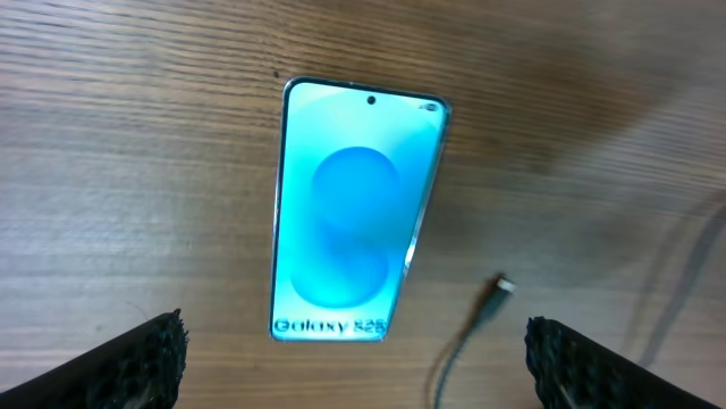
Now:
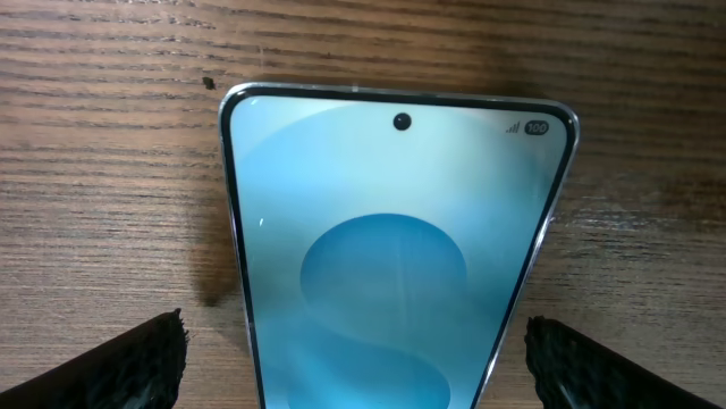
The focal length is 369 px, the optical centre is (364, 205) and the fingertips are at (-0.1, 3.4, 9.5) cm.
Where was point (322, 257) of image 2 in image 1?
[325, 170]
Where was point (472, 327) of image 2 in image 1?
[397, 215]
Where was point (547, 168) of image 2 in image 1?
[436, 128]
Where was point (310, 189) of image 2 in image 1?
[323, 132]
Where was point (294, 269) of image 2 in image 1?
[309, 178]
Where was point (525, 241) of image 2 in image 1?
[427, 162]
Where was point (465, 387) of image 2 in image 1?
[397, 265]
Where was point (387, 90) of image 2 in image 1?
[365, 84]
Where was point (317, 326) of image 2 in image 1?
[316, 218]
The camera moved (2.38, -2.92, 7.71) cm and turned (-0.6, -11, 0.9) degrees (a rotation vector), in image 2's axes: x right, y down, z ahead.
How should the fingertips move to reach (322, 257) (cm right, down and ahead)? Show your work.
Match in image 1: (325, 170)
Lens distortion: small
Corrected for the turn = (325, 170) rotated by (0.6, 11, -0.9) degrees = (395, 166)
Parallax in y = 166 − 257 = -91 px
Pixels from centre = 166 − 205 = -39 px
Depth = (focal length × move down − pixels from centre × move ahead) / parallax = (369 × (-2.92) − (-39) × 7.71) / (-91) = (-1077.48 − (-300.69)) / (-91) = -776.79 / (-91) = 8.5 cm
Right of the camera = (x − centre x) × depth / focal length = (322 − 364) × 8.5 / 369 = -1.0 cm
Down from the camera = (y − centre y) × depth / focal length = (257 − 205) × 8.5 / 369 = 1.2 cm
From the fingertips = (right, down, depth) − fingertips = (-1.0, 1.2, 8.5) − (-0.1, 3.4, 9.5) = (-0.9, -2.2, -1.0) cm
Between the fingers? no
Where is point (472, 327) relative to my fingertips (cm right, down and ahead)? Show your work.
Match in image 1: (397, 215)
Lens distortion: small
Corrected for the turn = (397, 215) rotated by (0.6, 11, -0.9) degrees = (471, 210)
Parallax in y = 210 − 327 = -117 px
Pixels from centre = 210 − 205 = 5 px
Depth = (focal length × move down − pixels from centre × move ahead) / parallax = (369 × (-2.92) − 5 × 7.71) / (-117) = (-1077.48 − 38.55) / (-117) = -1116.03 / (-117) = 9.5 cm
Right of the camera = (x − centre x) × depth / focal length = (472 − 364) × 9.5 / 369 = 2.8 cm
Down from the camera = (y − centre y) × depth / focal length = (327 − 205) × 9.5 / 369 = 3.1 cm
From the fingertips = (right, down, depth) − fingertips = (2.8, 3.1, 9.5) − (-0.1, 3.4, 9.5) = (2.9, -0.3, 0.0) cm
Between the fingers? maybe
